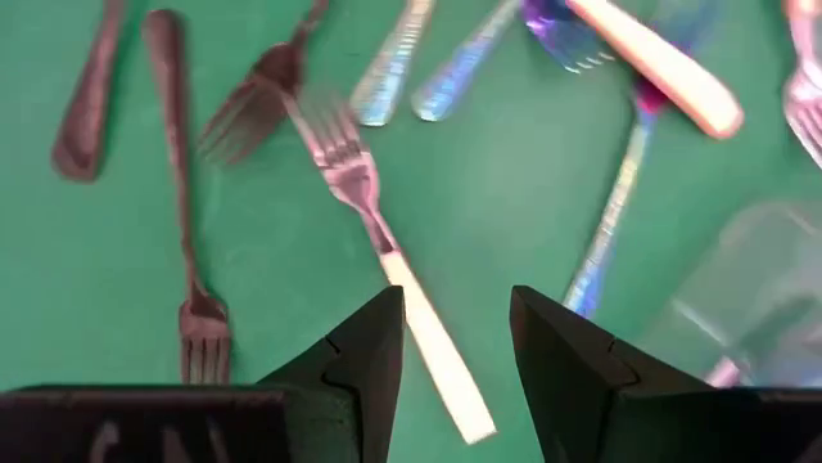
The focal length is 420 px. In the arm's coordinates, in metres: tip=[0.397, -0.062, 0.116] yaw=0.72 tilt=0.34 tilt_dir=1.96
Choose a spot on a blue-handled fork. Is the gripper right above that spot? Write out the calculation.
Blue-handled fork: pixel (674, 26)
Spot straight below the gripper: (406, 258)
Gap right in the picture ≈ 0.144 m
Gap up in the picture ≈ 0.126 m
Picture right, in the arm's axes = (cos(yaw), sin(yaw)) = (cos(0.72), sin(0.72)) = (0.752, 0.659)
Picture up, in the arm's axes = (-sin(yaw), cos(yaw)) = (-0.659, 0.752)
Move = gap right · picture right + gap up · picture up = 0.144 · (0.752, 0.659) + 0.126 · (-0.659, 0.752) = (0.025, 0.190) m
Goal = tip + move = (0.397, -0.062) + (0.025, 0.190) = (0.422, 0.128) m
Distance to move = √(0.025² + 0.190²) = 0.192 m
Lined up (within 0.02 m)? 0.192 ≥ 0.02, so no
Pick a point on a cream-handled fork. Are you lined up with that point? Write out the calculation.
Cream-handled fork: pixel (341, 153)
Spot straight below the gripper: (406, 258)
Gap right in the picture ≈ -0.035 m
Gap up in the picture ≈ 0.054 m
Picture right, in the arm's axes = (cos(yaw), sin(yaw)) = (cos(0.72), sin(0.72)) = (0.752, 0.659)
Picture up, in the arm's axes = (-sin(yaw), cos(yaw)) = (-0.659, 0.752)
Move = gap right · picture right + gap up · picture up = -0.035 · (0.752, 0.659) + 0.054 · (-0.659, 0.752) = (-0.062, 0.018) m
Goal = tip + move = (0.397, -0.062) + (-0.062, 0.018) = (0.335, -0.044) m
Distance to move = √((-0.062)² + 0.018²) = 0.065 m
Lined up (within 0.02 m)? 0.065 ≥ 0.02, so no
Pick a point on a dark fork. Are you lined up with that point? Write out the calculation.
Dark fork: pixel (249, 115)
Spot straight below the gripper: (406, 258)
Gap right in the picture ≈ -0.081 m
Gap up in the picture ≈ 0.074 m
Picture right, in the arm's axes = (cos(yaw), sin(yaw)) = (cos(0.72), sin(0.72)) = (0.752, 0.659)
Picture up, in the arm's axes = (-sin(yaw), cos(yaw)) = (-0.659, 0.752)
Move = gap right · picture right + gap up · picture up = -0.081 · (0.752, 0.659) + 0.074 · (-0.659, 0.752) = (-0.110, 0.002) m
Goal = tip + move = (0.397, -0.062) + (-0.110, 0.002) = (0.287, -0.060) m
Distance to move = √((-0.110)² + 0.002²) = 0.110 m
Lined up (within 0.02 m)? 0.110 ≥ 0.02, so no
